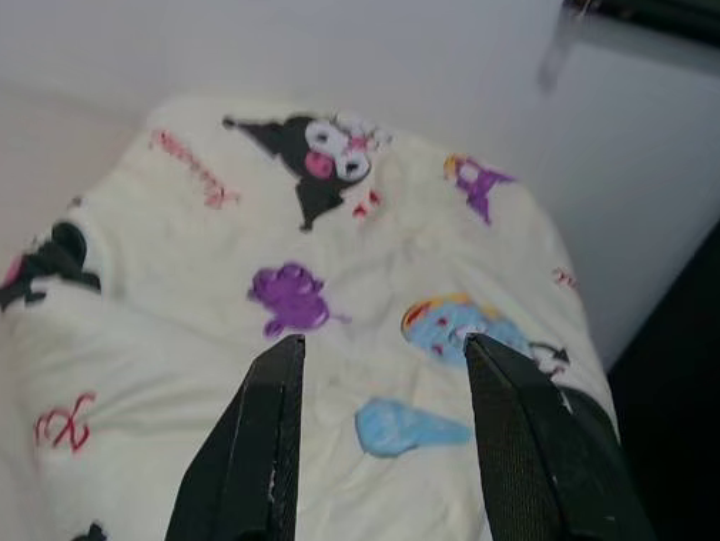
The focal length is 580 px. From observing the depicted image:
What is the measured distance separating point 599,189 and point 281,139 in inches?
20.70

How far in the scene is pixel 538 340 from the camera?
25.92 inches

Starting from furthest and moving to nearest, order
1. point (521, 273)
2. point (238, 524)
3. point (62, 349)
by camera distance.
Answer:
point (521, 273)
point (62, 349)
point (238, 524)

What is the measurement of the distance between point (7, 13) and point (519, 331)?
847 mm

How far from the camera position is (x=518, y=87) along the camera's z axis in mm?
884

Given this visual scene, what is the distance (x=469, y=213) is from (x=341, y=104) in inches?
10.37

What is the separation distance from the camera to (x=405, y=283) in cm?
67.7

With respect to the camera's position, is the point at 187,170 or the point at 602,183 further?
the point at 602,183

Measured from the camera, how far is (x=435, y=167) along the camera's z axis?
0.85 m

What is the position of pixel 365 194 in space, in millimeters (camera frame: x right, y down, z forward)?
(7, -101, 778)

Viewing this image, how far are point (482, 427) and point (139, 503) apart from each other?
0.36 m

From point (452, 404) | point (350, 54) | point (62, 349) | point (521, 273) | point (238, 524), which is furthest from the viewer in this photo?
point (350, 54)

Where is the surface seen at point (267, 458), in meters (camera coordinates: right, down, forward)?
(-0.012, 0.025, 0.075)

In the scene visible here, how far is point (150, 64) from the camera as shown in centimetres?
86.7

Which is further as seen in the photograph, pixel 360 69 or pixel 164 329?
pixel 360 69

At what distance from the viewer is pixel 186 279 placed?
1.910ft

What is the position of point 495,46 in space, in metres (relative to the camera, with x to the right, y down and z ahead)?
(0.195, -0.324, 0.855)

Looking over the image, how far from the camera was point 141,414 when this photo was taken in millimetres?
418

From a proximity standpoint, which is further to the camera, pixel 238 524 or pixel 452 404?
pixel 452 404

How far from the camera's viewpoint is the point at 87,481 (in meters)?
0.39

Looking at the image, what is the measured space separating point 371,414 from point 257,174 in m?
0.40

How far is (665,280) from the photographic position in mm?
1046

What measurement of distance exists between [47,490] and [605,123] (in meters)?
0.87
